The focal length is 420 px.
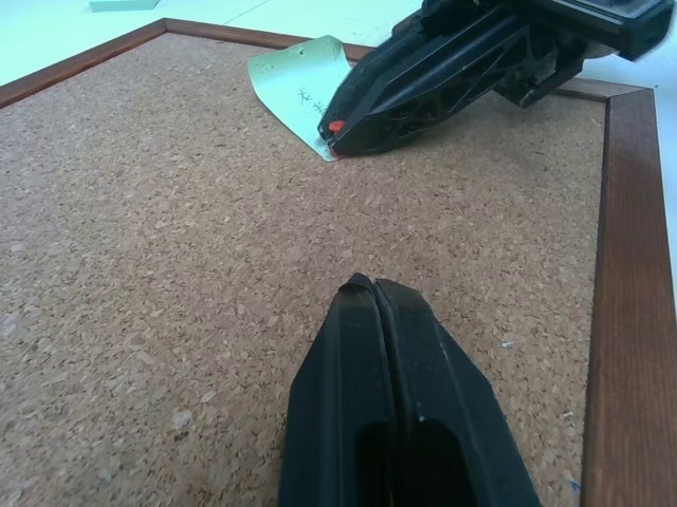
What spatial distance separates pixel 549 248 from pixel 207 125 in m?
0.14

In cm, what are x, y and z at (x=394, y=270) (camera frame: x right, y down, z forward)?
(1.5, 0.4, 11.9)

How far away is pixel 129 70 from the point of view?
0.23 meters

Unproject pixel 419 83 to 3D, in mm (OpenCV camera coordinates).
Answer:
(27, -60, 144)

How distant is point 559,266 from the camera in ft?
0.39

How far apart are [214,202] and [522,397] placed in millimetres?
109

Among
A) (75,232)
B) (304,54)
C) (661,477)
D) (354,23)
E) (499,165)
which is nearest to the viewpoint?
(661,477)

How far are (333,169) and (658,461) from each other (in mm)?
122

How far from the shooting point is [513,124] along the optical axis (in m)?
0.18

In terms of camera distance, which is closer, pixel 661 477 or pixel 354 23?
pixel 661 477

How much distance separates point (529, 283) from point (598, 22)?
0.262 feet

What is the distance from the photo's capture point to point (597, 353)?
0.323 feet

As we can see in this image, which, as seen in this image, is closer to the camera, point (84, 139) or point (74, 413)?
point (74, 413)

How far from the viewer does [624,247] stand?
0.12 meters

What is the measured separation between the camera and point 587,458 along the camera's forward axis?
0.08 metres

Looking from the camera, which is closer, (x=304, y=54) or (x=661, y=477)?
(x=661, y=477)

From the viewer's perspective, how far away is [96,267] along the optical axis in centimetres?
12.2

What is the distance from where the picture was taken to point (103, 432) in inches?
3.47

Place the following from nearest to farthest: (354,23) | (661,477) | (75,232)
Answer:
(661,477)
(75,232)
(354,23)

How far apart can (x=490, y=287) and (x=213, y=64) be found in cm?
19.6

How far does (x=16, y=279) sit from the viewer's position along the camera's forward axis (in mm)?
119

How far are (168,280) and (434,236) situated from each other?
8.0 cm

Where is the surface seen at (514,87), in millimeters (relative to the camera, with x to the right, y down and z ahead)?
(67, -65, 160)
